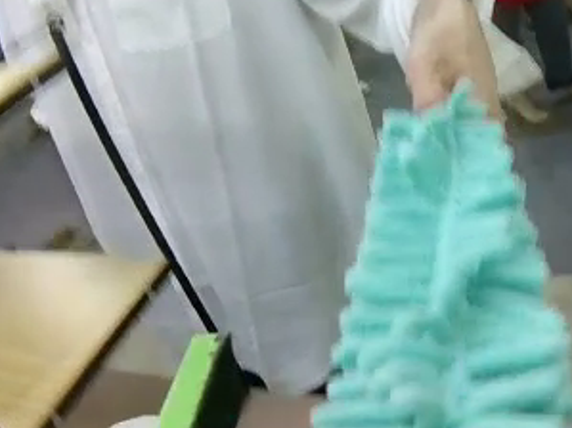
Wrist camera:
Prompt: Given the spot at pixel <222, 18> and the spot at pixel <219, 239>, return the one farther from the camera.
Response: the spot at pixel <219, 239>

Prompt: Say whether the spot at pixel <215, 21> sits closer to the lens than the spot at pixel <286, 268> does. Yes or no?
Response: yes

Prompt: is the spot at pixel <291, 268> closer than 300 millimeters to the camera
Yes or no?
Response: no

